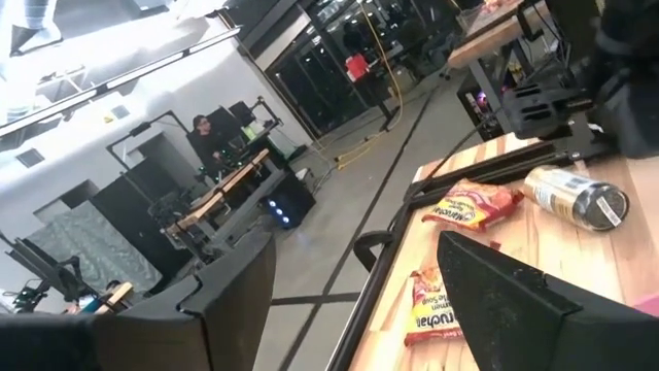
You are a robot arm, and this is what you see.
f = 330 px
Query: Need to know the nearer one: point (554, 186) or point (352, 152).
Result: point (554, 186)
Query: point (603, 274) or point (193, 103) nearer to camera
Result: point (603, 274)
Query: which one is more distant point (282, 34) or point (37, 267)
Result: point (282, 34)
